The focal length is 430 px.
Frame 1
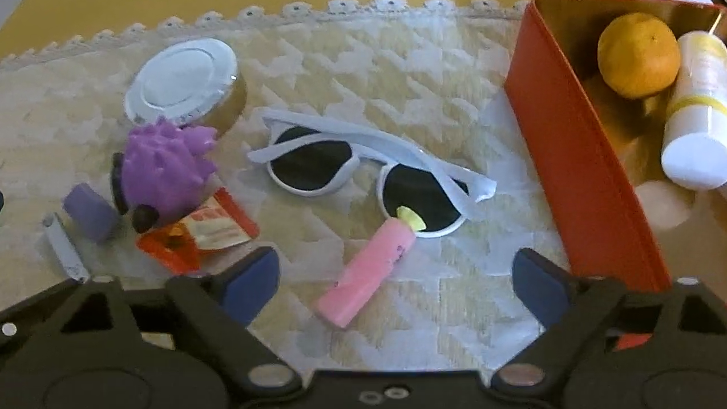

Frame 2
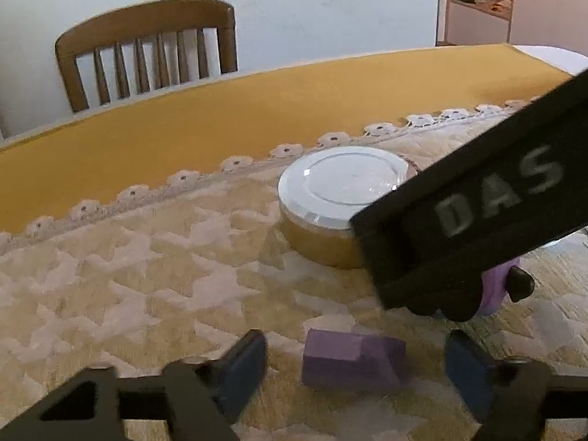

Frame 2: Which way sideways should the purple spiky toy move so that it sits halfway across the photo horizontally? left
